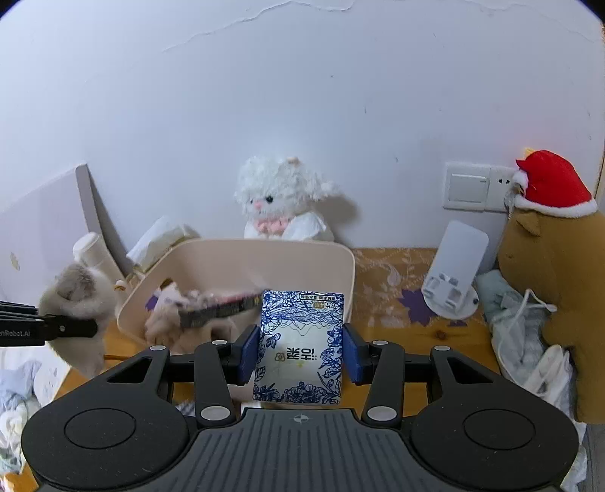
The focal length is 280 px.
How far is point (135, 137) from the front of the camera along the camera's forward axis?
0.47 m

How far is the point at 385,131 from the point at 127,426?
0.48m

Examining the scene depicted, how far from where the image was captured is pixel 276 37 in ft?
1.09

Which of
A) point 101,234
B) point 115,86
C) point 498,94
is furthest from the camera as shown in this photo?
point 101,234

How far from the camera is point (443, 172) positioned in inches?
16.84

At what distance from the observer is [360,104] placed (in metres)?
0.39

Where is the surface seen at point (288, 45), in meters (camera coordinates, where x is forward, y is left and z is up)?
(0.341, 0.017, 0.342)

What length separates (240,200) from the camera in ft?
1.45

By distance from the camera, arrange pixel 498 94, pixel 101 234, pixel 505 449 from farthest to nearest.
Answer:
pixel 101 234
pixel 498 94
pixel 505 449

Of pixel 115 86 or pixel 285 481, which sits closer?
pixel 285 481

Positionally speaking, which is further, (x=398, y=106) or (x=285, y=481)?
(x=398, y=106)

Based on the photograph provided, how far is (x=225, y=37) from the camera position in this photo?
336 mm

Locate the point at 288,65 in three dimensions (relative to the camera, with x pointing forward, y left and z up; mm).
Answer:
(363, 18, 316)

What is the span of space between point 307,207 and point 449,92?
303 millimetres

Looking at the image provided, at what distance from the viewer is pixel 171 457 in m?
0.04

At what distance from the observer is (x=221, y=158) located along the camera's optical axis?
1.597 ft

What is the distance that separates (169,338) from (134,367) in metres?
0.31

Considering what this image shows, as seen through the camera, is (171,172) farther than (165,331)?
Yes

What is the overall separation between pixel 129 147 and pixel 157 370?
599 mm

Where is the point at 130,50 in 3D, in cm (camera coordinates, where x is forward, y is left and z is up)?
(34.6, 32.1, 41.1)

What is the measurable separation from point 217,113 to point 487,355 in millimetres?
577

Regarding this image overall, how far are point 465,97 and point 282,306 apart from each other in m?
0.45

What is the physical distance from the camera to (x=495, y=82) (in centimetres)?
30.1
